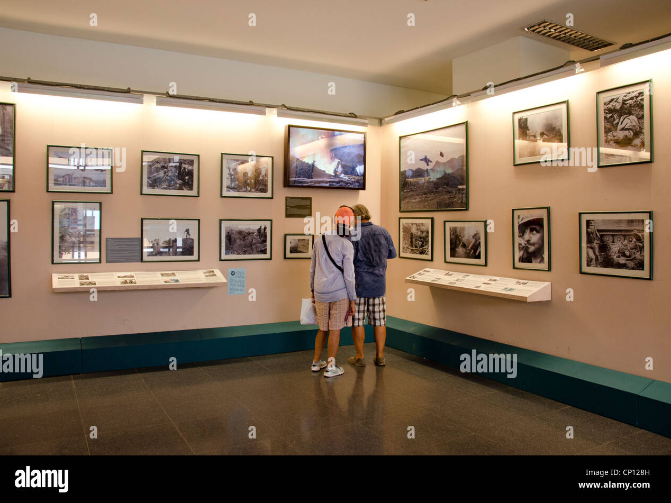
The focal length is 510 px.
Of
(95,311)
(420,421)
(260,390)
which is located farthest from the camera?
(95,311)

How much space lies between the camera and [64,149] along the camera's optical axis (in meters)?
6.91

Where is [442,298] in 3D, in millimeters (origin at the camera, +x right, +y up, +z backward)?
(1681, -743, -8081)

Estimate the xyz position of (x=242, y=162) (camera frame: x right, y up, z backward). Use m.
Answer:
(-1.48, 1.41, -8.10)

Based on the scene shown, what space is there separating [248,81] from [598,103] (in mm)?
5151

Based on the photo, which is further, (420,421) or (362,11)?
(362,11)

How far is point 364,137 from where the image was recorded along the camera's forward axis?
9.00 meters

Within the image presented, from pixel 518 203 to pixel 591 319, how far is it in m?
1.75

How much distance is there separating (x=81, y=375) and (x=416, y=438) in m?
4.44

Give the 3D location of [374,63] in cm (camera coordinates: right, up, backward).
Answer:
(63, 305, -829)

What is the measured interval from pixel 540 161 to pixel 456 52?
246cm

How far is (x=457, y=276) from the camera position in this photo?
298 inches

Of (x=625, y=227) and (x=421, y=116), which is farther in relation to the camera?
(x=421, y=116)

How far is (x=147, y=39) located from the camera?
7.23 m

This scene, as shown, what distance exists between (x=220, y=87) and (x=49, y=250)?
11.5 feet

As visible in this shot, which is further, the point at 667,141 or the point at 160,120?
the point at 160,120

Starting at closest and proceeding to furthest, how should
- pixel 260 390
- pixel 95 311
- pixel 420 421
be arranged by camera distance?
pixel 420 421 < pixel 260 390 < pixel 95 311

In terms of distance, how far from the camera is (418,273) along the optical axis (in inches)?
321

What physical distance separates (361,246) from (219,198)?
8.08ft

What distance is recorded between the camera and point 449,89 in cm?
987

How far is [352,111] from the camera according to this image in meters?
9.24

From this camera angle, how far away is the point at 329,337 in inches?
268
